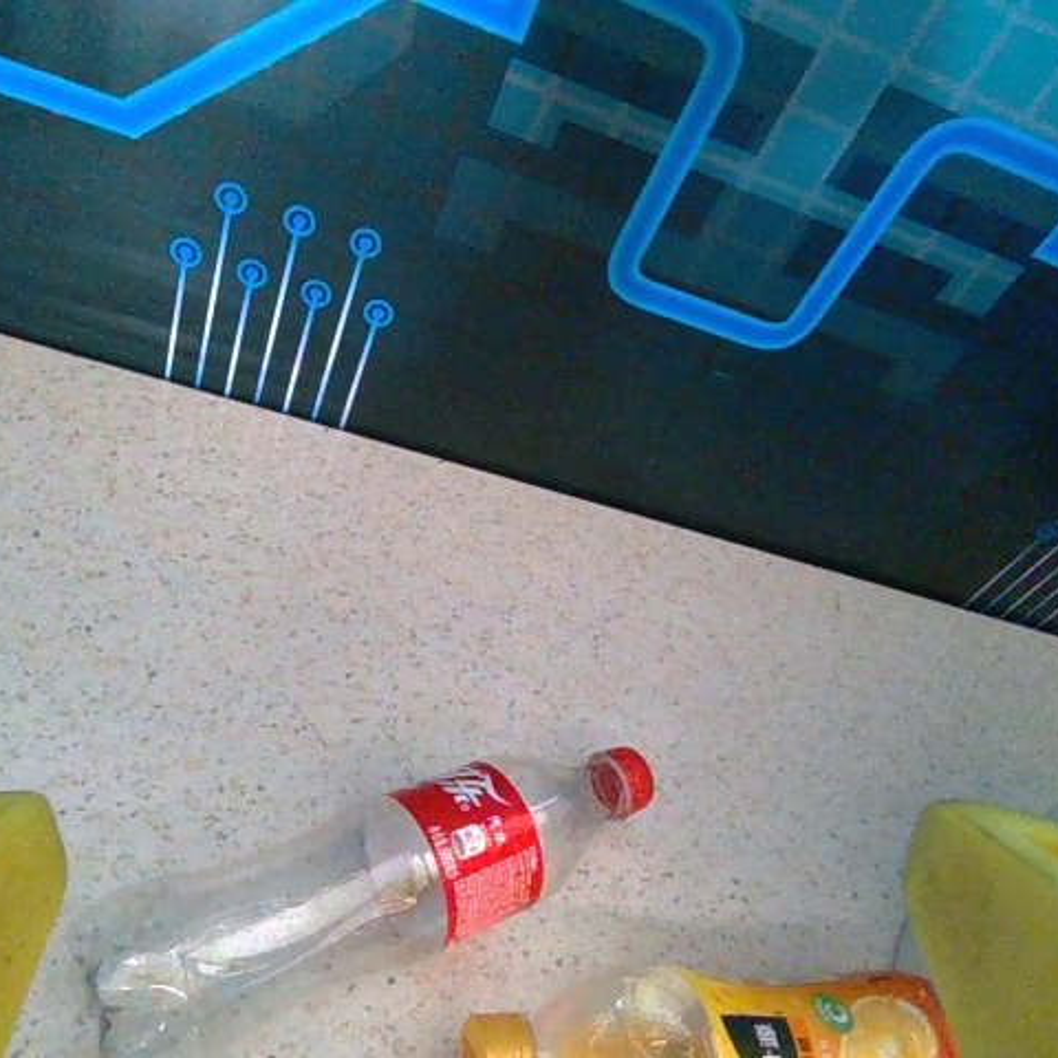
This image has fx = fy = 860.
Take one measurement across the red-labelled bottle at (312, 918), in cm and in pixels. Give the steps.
Physical span: about 23.3 cm
Edges: (96, 997), (651, 795)
Apparent span = sqrt((651 - 96)^2 + (997 - 795)^2) = 591 px
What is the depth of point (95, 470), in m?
0.455
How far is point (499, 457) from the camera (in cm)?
56.9
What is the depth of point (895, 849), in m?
0.470
